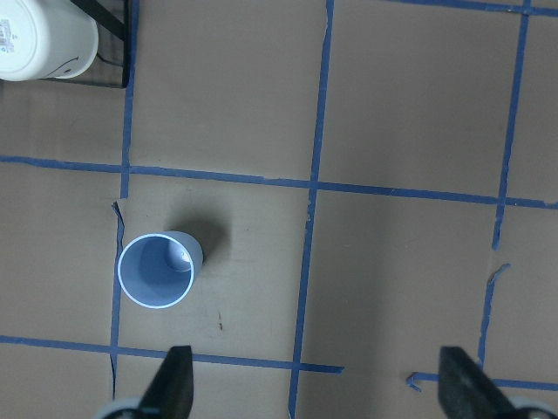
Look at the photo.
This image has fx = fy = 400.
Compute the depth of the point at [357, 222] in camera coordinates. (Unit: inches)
20.4
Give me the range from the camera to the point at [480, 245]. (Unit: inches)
20.4
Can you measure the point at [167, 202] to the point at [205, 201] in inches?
1.9
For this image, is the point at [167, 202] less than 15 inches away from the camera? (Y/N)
N
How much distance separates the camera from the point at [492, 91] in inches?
19.8
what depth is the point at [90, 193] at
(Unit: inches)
20.3
